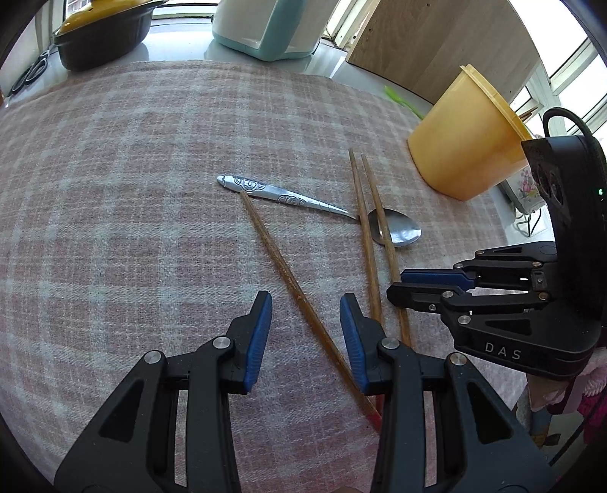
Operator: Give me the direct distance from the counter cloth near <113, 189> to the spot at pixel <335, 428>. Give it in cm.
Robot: Around 21.4 centimetres, point to point.
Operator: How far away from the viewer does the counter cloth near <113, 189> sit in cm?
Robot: 11.6 centimetres from the camera.
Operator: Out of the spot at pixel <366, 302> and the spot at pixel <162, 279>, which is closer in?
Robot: Pretty sure it's the spot at pixel <162, 279>.
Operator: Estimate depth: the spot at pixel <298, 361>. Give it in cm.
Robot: It's roughly 12.3 centimetres from the lens.
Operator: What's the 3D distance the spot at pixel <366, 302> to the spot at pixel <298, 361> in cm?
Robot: The distance is about 6.2 centimetres.
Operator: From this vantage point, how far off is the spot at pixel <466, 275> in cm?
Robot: Looks like 13.1 centimetres.
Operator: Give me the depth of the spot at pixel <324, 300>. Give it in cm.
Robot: Around 14.5 centimetres.
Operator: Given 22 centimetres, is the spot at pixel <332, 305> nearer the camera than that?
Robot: Yes.
